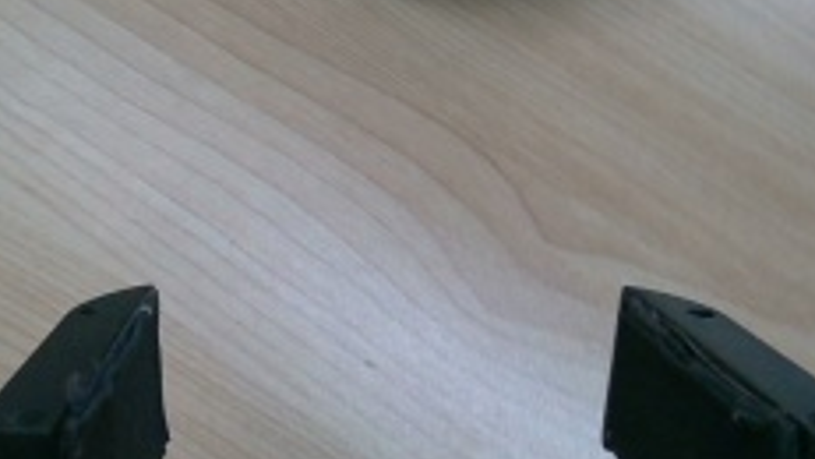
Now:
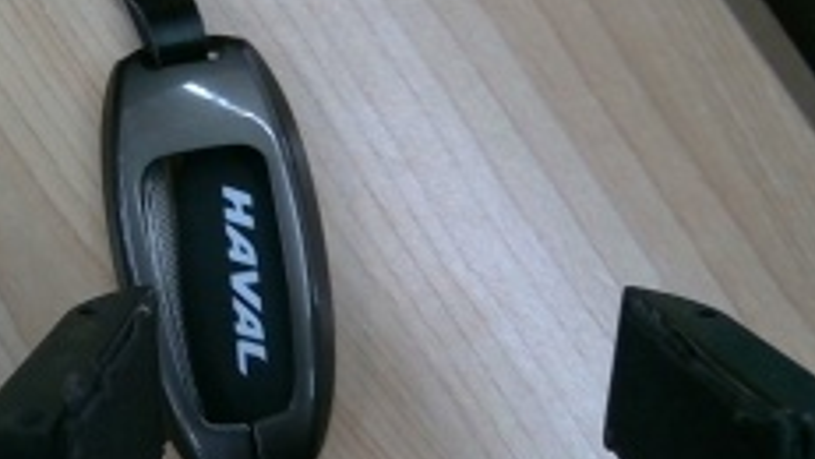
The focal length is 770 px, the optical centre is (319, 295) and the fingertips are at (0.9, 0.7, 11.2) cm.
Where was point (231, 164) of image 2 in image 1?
out of view
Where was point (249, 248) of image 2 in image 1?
out of view
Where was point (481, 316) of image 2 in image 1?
[43, 131]
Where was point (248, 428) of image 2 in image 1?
out of view
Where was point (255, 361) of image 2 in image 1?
out of view
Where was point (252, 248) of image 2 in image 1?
out of view
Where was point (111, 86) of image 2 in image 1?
out of view
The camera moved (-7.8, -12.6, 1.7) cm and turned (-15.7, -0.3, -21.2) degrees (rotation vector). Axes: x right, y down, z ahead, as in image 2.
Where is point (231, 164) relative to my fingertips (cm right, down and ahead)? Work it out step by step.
Match in image 1: out of view, so can't triangulate
Depth by eye ≈ 14.9 cm
Right of the camera = (x - centre x) · depth / focal length = (231 - 319) · 14.9 / 770 = -1.7 cm
Down from the camera = (y - centre y) · depth / focal length = (164 - 295) · 14.9 / 770 = -2.5 cm
Offset = (right, down, depth) - fingertips = (-1.7, -2.5, 14.9) - (0.9, 0.7, 11.2) = (-2.6, -3.2, 3.7) cm
Between the fingers? no
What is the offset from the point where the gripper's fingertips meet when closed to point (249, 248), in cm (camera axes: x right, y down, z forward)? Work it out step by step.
Match in image 1: out of view, so can't triangulate
Depth by eye ≈ 15.0 cm
Right of the camera = (x - centre x) · depth / focal length = (249 - 319) · 15.0 / 770 = -1.4 cm
Down from the camera = (y - centre y) · depth / focal length = (248 - 295) · 15.0 / 770 = -0.9 cm
Offset = (right, down, depth) - fingertips = (-1.4, -0.9, 15.0) - (0.9, 0.7, 11.2) = (-2.3, -1.6, 3.8) cm
Between the fingers? no
